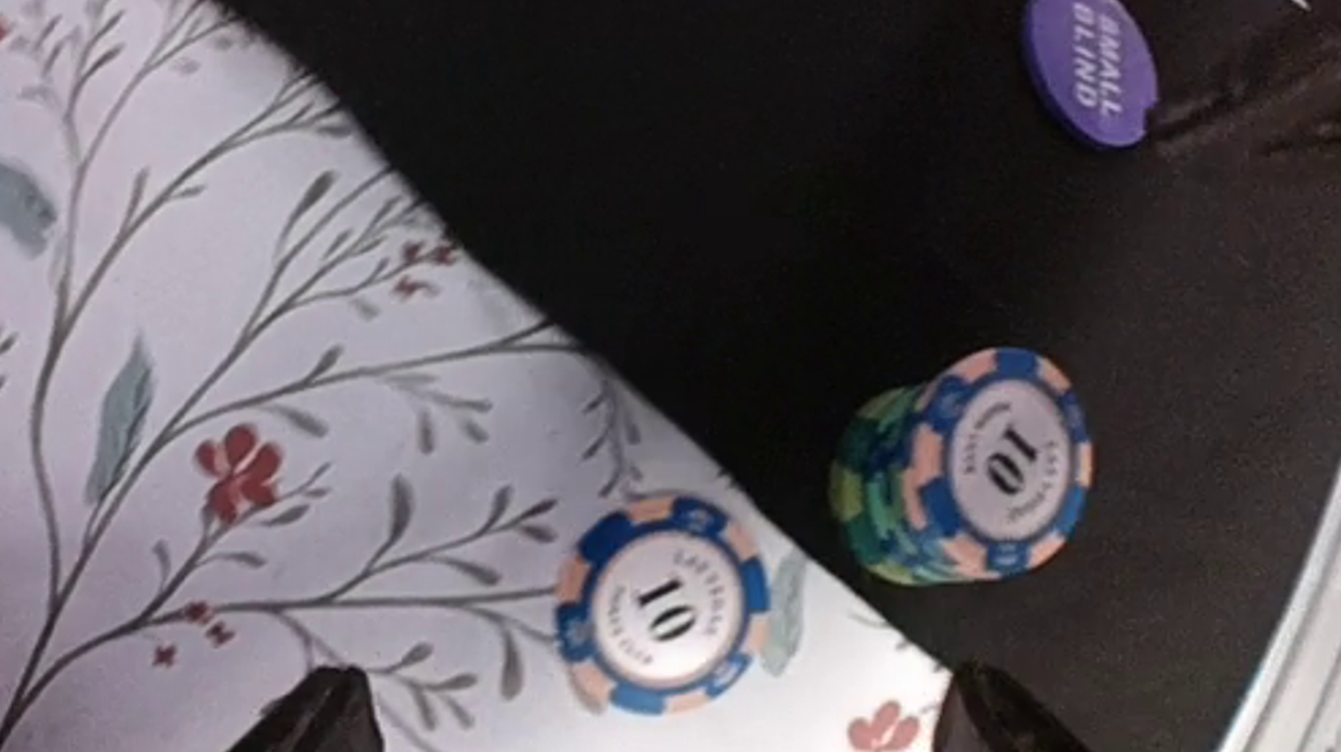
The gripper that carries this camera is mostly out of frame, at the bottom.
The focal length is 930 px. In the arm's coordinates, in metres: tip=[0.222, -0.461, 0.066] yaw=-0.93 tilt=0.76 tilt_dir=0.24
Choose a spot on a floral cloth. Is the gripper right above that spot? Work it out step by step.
Floral cloth: pixel (169, 411)
Spot straight below the gripper: (538, 631)
Error right in the picture ≈ -0.063 m
Error up in the picture ≈ 0.036 m
Picture right, in the arm's axes = (cos(yaw), sin(yaw)) = (cos(-0.93), sin(-0.93)) = (0.598, -0.802)
Picture up, in the arm's axes = (-sin(yaw), cos(yaw)) = (0.802, 0.598)
Move = error right * picture right + error up * picture up = -0.063 * (0.598, -0.802) + 0.036 * (0.802, 0.598) = (-0.009, 0.072) m
Goal = tip + move = (0.222, -0.461) + (-0.009, 0.072) = (0.213, -0.389) m
Distance to move = sqrt((-0.009)^2 + 0.072^2) = 0.073 m
Lined up (within 0.02 m)? 0.073 >= 0.02, so no
